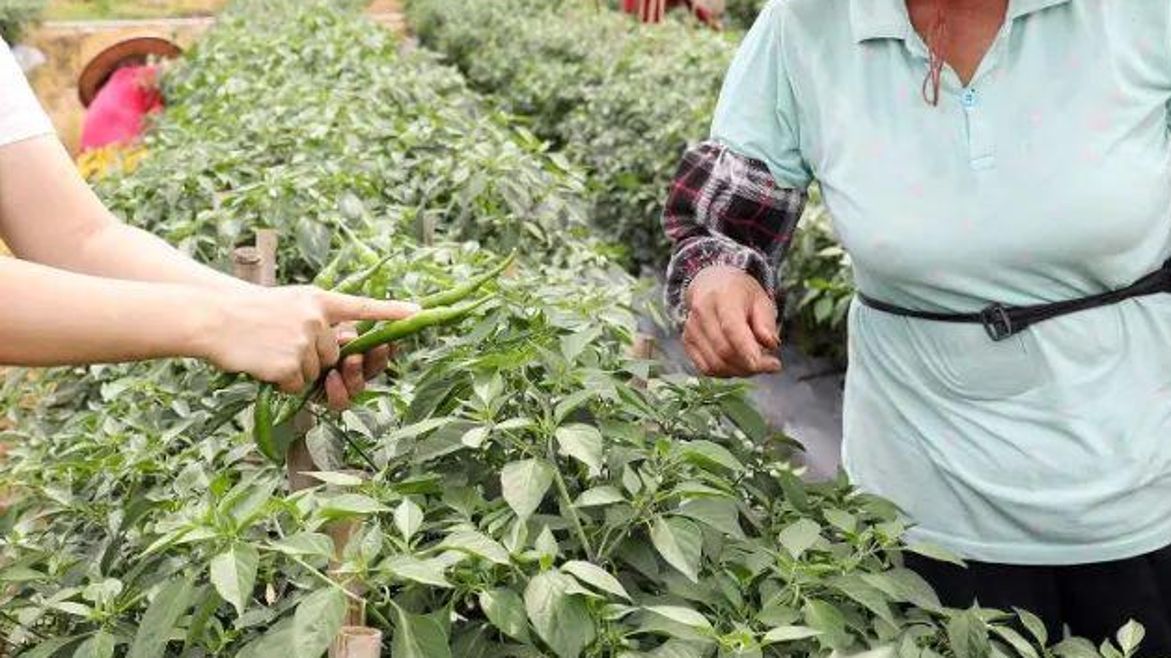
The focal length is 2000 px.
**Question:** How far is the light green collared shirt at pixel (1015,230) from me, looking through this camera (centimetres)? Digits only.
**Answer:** 156.3

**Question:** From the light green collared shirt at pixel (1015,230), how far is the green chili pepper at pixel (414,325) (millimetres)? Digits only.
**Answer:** 487

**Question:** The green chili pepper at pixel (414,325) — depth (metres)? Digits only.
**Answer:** 1.436

